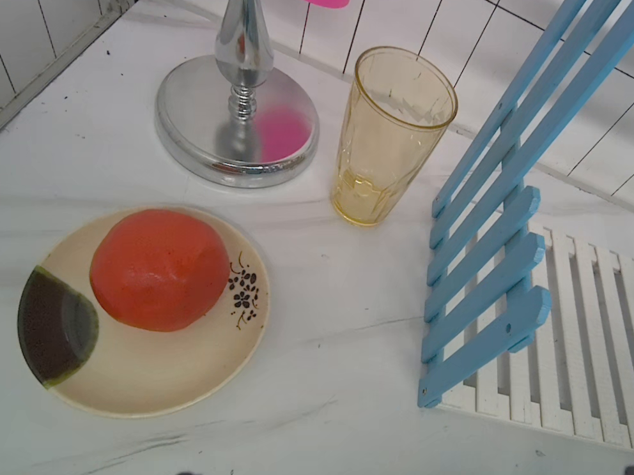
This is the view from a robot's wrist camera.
what depth is the spot at (x=205, y=182) at
Answer in millimeters. Format: JSON
=> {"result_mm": 406}
ok so the spot at (x=603, y=206) and the spot at (x=502, y=424), which one is further away from the camera in this shot
Format: JSON
=> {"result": "spot at (x=603, y=206)"}
distance from camera to the spot at (x=579, y=451) in millimeters? Format: JSON
=> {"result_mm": 343}
Which of the spot at (x=543, y=81) and the spot at (x=241, y=36) is at the front, depth-wise? Format: JSON
=> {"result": "spot at (x=543, y=81)"}
How far is the spot at (x=256, y=291) from me, looking through this camera in millimeters? Format: JSON
=> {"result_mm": 348}
Taking depth into account, what's the distance between the spot at (x=543, y=81) and the spot at (x=502, y=424) in millimeters? Format: JSON
=> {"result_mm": 261}
The spot at (x=256, y=291) to the spot at (x=603, y=206), how far in millimeters? Format: JSON
=> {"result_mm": 466}
